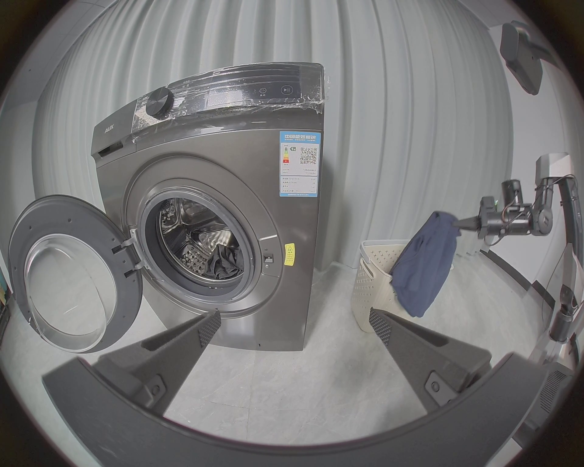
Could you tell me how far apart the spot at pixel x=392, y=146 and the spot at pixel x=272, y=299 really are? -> I'd say 93.8 cm.
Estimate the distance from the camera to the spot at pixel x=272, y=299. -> Looks like 38.3 cm.
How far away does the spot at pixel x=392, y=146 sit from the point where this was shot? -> 70.6 cm or so.
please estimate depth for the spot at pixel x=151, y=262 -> Roughly 35.0 cm.
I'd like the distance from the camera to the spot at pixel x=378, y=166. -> It's roughly 70.9 cm from the lens.
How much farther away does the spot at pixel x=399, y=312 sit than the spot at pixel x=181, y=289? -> I'd say 11.0 cm.
